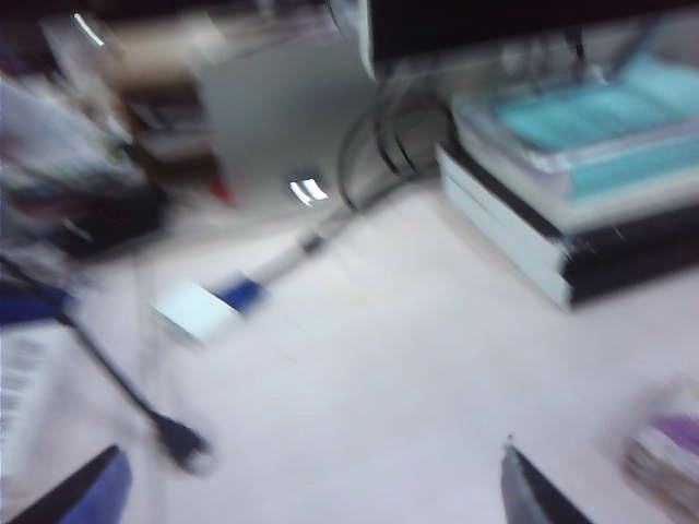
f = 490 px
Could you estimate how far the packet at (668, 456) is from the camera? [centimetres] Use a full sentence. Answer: In camera coordinates, the packet at (668, 456) has a depth of 26.9 centimetres.
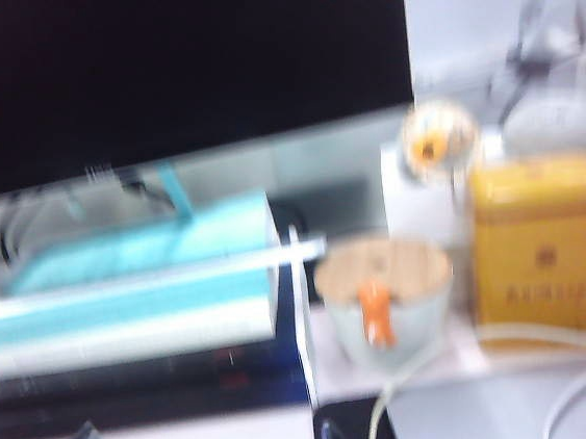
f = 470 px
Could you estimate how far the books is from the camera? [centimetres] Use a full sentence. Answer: In camera coordinates, the books has a depth of 39.4 centimetres.
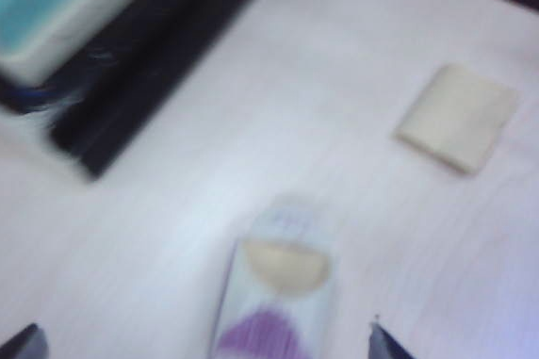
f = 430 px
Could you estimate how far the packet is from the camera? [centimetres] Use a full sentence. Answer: In camera coordinates, the packet has a depth of 27.6 centimetres.
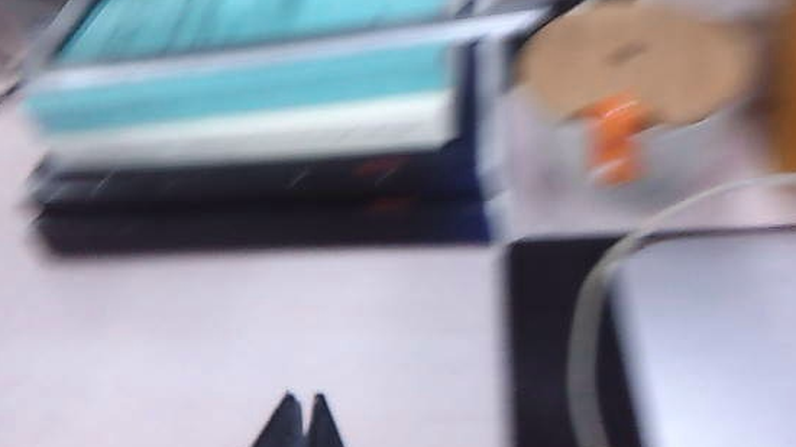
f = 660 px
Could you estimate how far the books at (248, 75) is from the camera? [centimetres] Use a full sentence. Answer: In camera coordinates, the books at (248, 75) has a depth of 36.3 centimetres.
